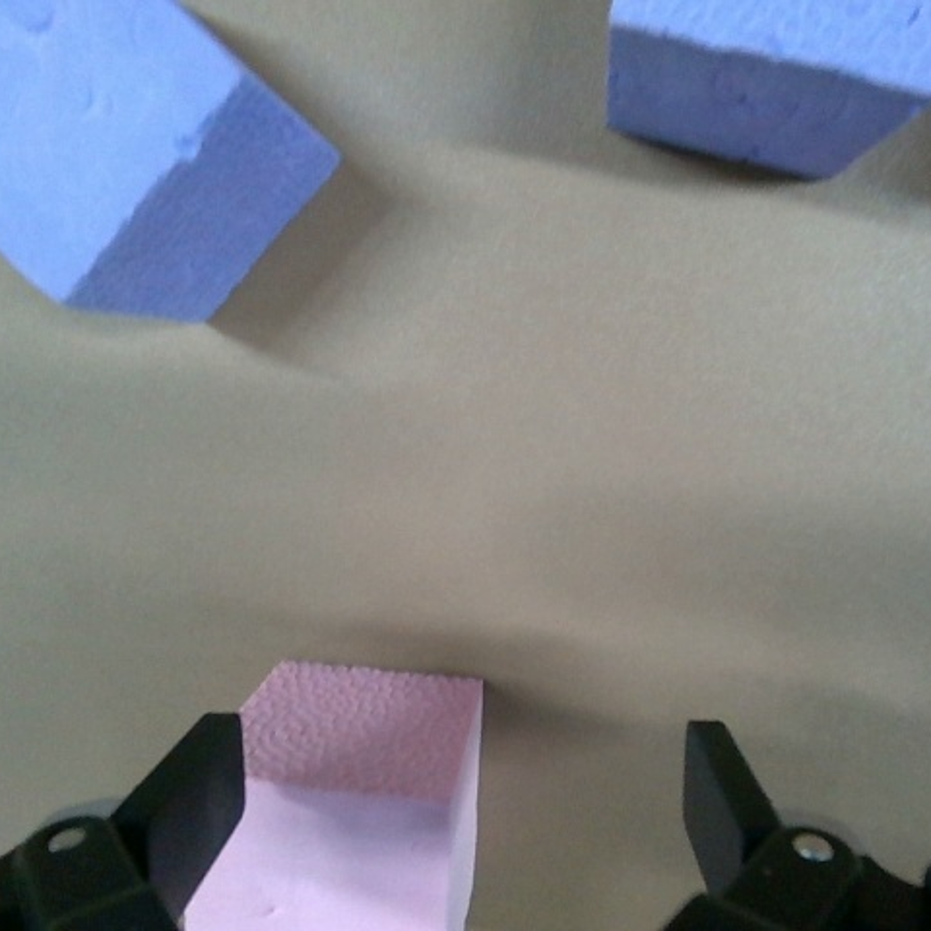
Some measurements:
the depth at the pink block located at [353, 838]?

15.5 cm

is the pink block located at [353, 838] left of the jaws
(yes/no)

yes

Up-down offset from the TCP line to the pink block located at [353, 838], per the wrist camera?

1.2 cm down

